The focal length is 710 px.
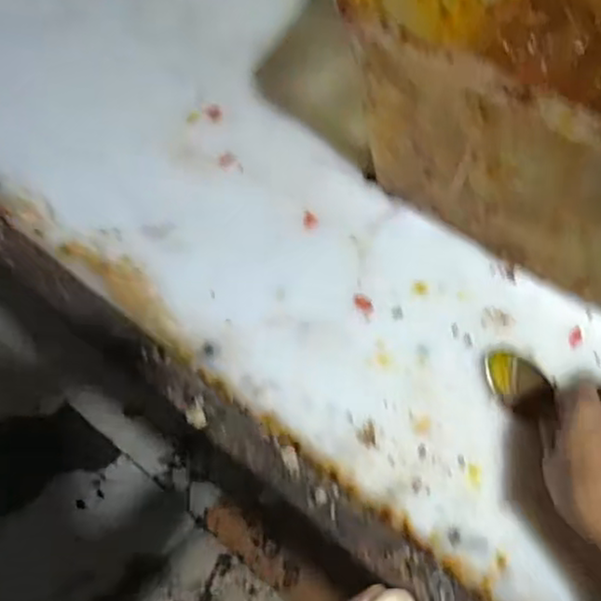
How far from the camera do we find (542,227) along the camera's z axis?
0.482m

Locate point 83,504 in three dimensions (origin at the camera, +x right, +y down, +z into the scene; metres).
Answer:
(-0.441, 0.436, 1.536)

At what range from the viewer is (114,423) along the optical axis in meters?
1.587

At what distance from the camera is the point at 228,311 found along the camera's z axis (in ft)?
1.870

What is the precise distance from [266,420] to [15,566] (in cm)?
124.1

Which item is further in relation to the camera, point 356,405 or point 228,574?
point 228,574

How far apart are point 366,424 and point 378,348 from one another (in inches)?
2.42

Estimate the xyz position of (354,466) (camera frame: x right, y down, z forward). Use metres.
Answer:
(0.040, 0.119, 0.493)

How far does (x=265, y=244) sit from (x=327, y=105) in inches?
5.61

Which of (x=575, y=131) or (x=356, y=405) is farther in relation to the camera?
(x=356, y=405)

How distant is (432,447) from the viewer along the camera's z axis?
0.493 metres

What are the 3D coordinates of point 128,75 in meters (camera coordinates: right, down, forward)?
(-0.147, -0.195, 0.699)

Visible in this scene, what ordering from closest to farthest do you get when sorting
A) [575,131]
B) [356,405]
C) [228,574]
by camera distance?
[575,131] → [356,405] → [228,574]

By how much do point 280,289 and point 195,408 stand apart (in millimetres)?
113

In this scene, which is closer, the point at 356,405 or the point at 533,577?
the point at 533,577

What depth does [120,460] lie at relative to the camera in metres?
1.569

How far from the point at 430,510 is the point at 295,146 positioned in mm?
332

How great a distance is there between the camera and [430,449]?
493 millimetres

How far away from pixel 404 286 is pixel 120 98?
31.7 cm

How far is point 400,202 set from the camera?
58.8 centimetres

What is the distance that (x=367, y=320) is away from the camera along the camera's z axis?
21.65 inches

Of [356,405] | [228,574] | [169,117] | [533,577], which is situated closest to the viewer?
[533,577]

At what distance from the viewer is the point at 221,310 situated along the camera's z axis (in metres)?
0.570
